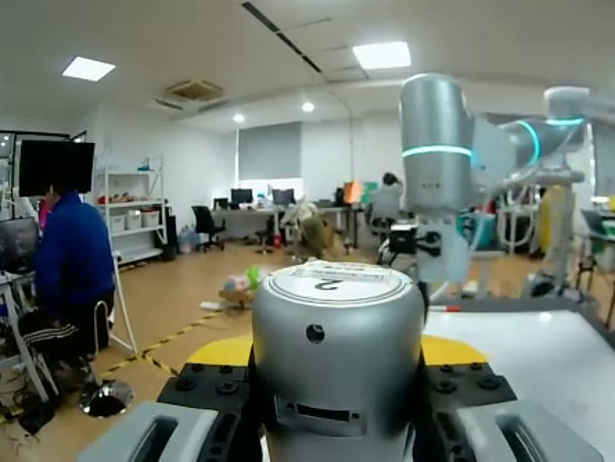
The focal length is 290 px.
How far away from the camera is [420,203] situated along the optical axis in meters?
0.351

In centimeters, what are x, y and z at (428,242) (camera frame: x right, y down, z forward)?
(14.9, 1.5, 34.2)

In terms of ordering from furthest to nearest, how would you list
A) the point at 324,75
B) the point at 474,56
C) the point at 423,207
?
the point at 324,75 > the point at 474,56 > the point at 423,207

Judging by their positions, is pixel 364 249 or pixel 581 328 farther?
pixel 364 249

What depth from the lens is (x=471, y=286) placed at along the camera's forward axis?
2.522m

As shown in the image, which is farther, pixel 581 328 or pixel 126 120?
pixel 126 120

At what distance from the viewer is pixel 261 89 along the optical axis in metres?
4.063

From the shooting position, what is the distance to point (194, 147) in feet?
17.168

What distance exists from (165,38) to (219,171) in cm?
367.9

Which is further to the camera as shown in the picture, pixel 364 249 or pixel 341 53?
pixel 364 249

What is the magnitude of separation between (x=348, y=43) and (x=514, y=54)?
1.924m

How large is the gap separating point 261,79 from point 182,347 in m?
3.412

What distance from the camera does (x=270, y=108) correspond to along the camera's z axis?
4.668m

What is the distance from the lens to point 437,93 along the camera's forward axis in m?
0.326

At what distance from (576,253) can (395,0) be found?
107.98 inches

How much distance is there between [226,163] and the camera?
593.3cm

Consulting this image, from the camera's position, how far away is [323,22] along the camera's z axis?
86.67 inches

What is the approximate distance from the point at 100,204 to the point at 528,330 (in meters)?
4.796

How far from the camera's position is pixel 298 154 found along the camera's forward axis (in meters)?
5.498

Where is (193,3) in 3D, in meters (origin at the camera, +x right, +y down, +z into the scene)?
(-0.998, -1.786, 1.709)

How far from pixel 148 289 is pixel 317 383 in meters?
3.603

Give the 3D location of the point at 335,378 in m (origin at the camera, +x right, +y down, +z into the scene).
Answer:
(0.006, 0.038, 0.069)

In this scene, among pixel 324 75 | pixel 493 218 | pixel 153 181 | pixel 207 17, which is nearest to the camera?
pixel 493 218
